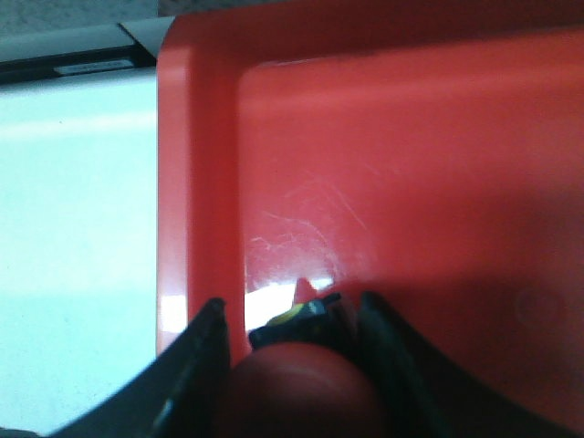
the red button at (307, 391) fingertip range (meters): 0.03
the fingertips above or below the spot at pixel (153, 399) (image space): above
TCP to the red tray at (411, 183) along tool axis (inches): 3
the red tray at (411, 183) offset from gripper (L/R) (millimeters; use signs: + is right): 46
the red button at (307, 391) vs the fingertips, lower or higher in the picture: lower
